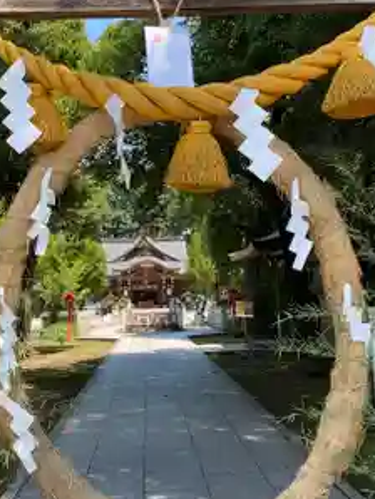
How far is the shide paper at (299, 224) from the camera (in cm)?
260.7
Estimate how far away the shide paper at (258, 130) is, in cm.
262.1
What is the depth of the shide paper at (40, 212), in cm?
254.5
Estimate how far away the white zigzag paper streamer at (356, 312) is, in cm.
247.1
